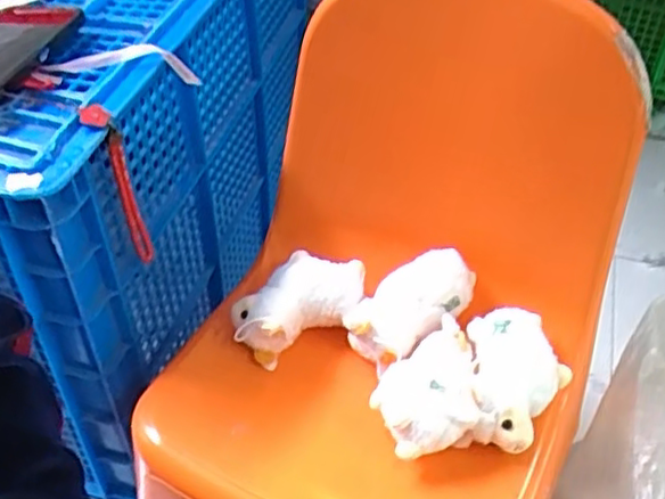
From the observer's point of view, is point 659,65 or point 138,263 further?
point 659,65

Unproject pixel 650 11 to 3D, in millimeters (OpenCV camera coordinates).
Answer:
(589, -439, 1374)

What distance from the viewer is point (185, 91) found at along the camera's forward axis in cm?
67.8

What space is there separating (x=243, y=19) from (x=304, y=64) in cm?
13.8

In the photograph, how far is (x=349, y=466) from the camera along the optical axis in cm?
57.1

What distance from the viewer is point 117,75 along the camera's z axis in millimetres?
578

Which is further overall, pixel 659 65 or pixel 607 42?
pixel 659 65

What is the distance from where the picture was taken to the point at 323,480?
558 mm

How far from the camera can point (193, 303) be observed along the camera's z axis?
81.0cm

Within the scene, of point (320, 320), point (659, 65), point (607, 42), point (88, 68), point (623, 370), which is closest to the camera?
point (607, 42)

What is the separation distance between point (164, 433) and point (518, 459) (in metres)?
0.278

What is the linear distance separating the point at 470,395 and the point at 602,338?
0.736 m

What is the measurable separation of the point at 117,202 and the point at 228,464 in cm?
23.3

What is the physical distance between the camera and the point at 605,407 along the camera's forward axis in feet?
2.470

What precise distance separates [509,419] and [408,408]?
78 mm

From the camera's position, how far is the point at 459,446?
22.73 inches

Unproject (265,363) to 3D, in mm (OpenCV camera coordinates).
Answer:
(-59, 102, 642)

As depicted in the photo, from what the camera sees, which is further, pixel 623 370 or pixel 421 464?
pixel 623 370

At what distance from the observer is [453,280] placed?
0.628 metres

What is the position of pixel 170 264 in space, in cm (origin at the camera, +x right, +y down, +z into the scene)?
(-16.5, 1.6, 73.9)

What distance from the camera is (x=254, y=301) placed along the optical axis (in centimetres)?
63.8

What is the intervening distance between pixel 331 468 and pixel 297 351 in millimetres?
124

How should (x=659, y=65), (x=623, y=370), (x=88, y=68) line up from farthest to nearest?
1. (x=659, y=65)
2. (x=623, y=370)
3. (x=88, y=68)
